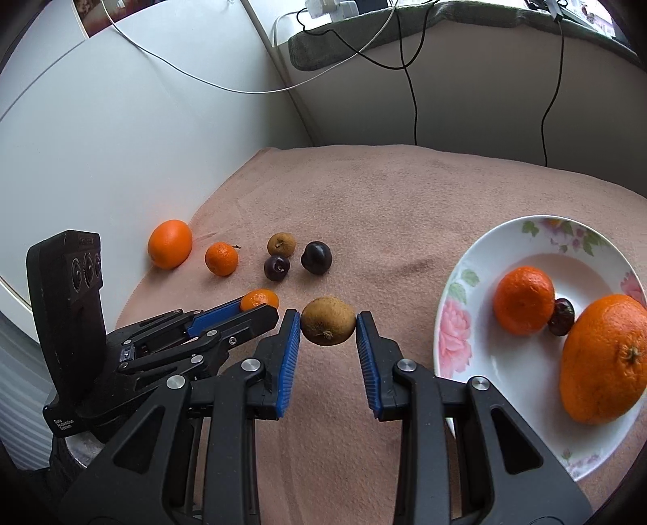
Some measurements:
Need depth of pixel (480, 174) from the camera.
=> about 21.6 centimetres
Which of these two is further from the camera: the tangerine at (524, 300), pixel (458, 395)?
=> the tangerine at (524, 300)
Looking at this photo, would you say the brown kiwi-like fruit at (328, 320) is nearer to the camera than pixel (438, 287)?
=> yes
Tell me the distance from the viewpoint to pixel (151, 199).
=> about 30.2 centimetres
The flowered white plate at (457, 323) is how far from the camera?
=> about 12.2 centimetres
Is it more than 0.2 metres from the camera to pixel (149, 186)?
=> yes
